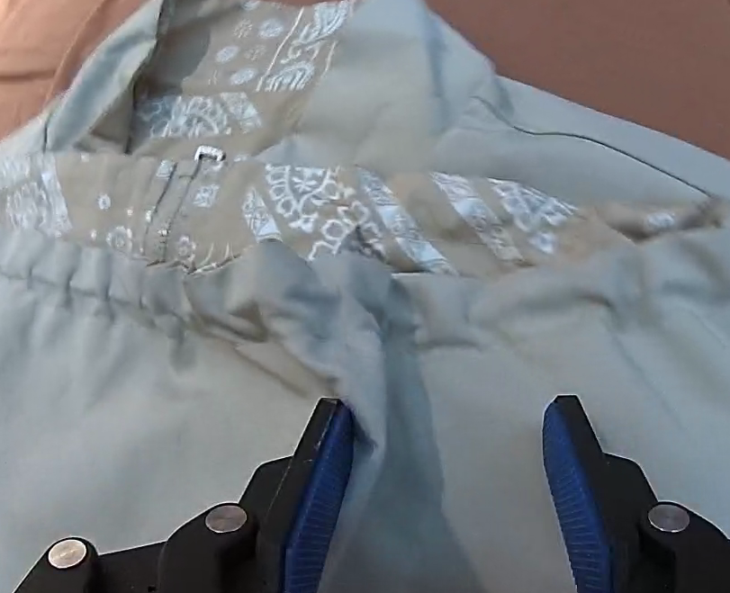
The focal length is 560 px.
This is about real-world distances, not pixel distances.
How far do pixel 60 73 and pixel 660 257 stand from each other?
38.2 centimetres

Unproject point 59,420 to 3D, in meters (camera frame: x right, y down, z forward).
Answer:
(-0.111, 0.045, 0.175)

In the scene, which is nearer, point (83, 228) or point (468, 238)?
point (468, 238)

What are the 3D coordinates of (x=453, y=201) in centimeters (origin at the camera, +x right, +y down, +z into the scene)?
(2.8, -3.0, 17.4)

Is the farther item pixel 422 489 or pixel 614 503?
pixel 422 489

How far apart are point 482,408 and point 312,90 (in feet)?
0.51

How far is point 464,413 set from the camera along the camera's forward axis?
147 millimetres

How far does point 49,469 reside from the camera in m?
0.17

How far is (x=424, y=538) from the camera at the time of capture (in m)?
0.13

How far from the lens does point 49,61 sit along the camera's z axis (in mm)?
338

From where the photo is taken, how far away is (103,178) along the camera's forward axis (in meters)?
0.22

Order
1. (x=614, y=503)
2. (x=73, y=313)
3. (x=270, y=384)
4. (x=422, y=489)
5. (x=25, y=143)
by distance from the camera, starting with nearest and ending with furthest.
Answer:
(x=614, y=503) < (x=422, y=489) < (x=270, y=384) < (x=73, y=313) < (x=25, y=143)

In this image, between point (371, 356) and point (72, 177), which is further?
point (72, 177)

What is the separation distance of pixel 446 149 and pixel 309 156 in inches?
2.13

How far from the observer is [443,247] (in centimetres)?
17.2

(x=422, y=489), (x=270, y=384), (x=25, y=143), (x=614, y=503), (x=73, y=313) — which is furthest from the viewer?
(x=25, y=143)

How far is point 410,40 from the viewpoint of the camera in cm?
21.3

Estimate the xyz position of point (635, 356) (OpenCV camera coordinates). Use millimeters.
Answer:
(74, 17, 139)

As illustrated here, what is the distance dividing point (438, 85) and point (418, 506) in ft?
0.50

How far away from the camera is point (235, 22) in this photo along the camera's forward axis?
271mm

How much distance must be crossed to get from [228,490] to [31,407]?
0.09m

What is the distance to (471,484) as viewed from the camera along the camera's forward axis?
13.7cm

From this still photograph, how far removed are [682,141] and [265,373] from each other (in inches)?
6.74
